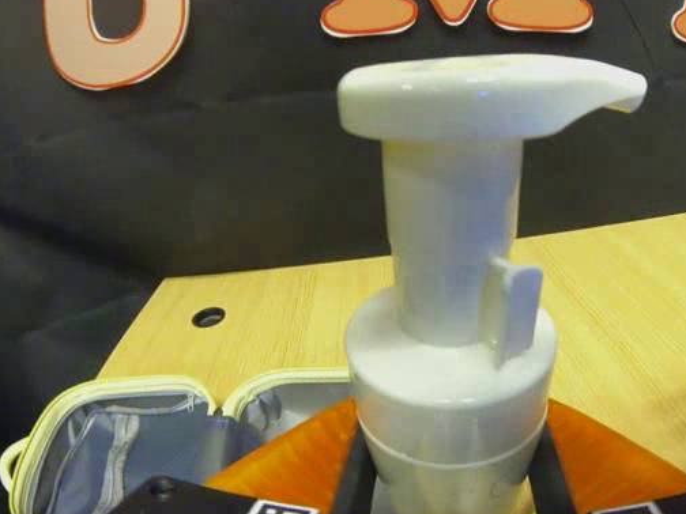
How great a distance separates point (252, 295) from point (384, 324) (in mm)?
640

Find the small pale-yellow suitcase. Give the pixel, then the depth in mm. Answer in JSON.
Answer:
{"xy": [131, 430], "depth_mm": 413}

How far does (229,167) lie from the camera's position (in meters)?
0.627

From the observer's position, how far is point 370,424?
102 millimetres

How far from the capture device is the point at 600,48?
1.570ft

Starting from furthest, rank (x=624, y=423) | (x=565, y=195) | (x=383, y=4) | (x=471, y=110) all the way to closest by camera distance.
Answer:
(x=565, y=195) → (x=383, y=4) → (x=624, y=423) → (x=471, y=110)

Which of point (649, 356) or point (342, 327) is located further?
point (342, 327)

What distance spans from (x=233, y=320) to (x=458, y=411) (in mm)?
618

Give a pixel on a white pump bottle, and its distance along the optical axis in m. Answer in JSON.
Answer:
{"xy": [451, 321], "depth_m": 0.084}

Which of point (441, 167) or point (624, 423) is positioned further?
point (624, 423)

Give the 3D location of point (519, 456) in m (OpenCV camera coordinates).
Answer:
(0.041, 0.060, 0.095)

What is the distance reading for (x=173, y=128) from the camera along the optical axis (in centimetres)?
56.5

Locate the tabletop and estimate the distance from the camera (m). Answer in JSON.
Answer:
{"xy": [647, 306], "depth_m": 0.484}

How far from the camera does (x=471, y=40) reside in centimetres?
48.9

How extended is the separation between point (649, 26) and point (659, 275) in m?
0.451

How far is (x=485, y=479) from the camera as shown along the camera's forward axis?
0.314ft

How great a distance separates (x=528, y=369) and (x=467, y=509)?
6.6 cm

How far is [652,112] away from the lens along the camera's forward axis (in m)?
0.538

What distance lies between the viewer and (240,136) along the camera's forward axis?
1.944ft

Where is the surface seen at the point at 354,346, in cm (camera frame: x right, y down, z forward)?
(0.2, 2.3, 9.6)
